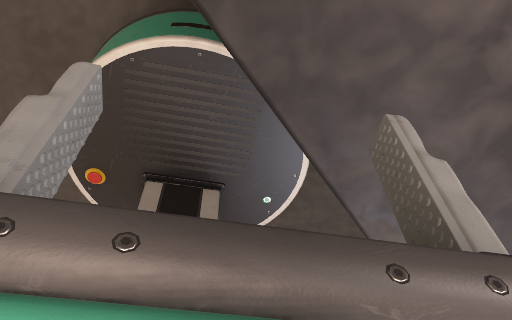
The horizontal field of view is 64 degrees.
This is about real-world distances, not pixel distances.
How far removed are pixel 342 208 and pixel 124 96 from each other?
0.862 m

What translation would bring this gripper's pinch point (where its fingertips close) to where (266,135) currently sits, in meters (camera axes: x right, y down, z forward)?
(0.028, -0.036, 0.748)

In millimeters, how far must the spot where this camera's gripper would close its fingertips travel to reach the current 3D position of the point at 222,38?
179

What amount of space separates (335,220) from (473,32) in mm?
1176

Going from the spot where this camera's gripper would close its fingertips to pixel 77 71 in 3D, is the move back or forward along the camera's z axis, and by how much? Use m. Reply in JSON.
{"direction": "back", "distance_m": 0.022}

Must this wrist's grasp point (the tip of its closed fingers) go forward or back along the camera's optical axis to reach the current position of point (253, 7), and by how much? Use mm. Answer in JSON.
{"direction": "forward", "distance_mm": 145}

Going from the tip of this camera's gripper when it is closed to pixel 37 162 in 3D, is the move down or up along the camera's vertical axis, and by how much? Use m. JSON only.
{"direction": "down", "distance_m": 0.020}

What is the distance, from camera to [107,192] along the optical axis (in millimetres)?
1000

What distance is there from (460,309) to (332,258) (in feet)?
0.079

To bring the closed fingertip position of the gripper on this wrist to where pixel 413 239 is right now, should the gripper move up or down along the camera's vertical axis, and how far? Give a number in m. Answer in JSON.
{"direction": "down", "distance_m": 0.045}

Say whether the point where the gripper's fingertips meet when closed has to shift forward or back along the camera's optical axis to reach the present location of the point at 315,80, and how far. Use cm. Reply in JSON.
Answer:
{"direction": "forward", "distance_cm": 18.1}

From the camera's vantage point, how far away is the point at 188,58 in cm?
80.2

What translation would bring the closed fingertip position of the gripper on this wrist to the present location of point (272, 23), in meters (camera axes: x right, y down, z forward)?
(0.017, -0.087, 0.152)

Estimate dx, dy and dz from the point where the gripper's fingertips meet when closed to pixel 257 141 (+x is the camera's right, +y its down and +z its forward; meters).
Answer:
(0.008, -0.022, 0.757)

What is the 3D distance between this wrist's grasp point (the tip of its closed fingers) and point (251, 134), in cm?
74.7

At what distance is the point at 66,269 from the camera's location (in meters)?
0.064

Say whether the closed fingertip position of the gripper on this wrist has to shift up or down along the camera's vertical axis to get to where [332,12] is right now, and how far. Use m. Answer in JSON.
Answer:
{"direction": "up", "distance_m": 0.094}

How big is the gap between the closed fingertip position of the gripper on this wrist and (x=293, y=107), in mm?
202

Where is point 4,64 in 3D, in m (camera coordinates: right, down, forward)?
(-0.670, -0.255, 1.085)

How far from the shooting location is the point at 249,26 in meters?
0.317
